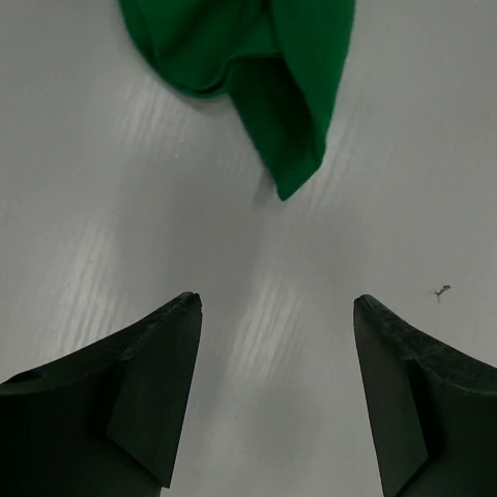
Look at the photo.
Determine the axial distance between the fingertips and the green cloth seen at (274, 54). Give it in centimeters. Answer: ~9.7 cm
